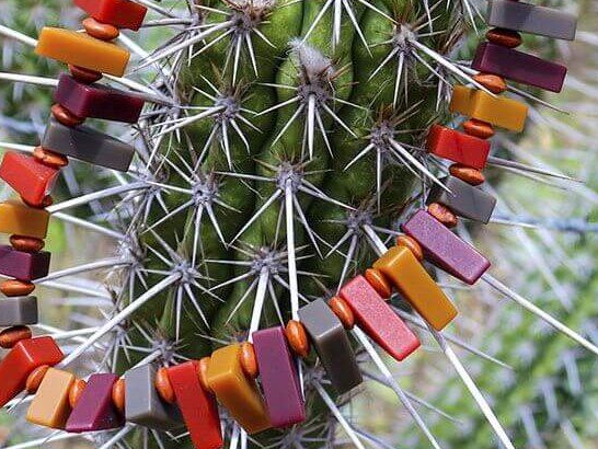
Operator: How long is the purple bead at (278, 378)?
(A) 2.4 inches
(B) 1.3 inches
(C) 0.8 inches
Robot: (C)
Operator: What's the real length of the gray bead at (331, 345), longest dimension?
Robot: 0.7 inches.
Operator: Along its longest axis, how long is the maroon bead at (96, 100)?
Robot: 0.7 inches.
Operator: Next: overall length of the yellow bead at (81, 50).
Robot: 0.7 inches.
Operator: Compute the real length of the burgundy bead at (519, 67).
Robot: 0.7 inches.
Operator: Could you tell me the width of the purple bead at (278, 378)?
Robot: 0.3 inches.
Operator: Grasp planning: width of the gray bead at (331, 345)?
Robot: 0.3 inches.
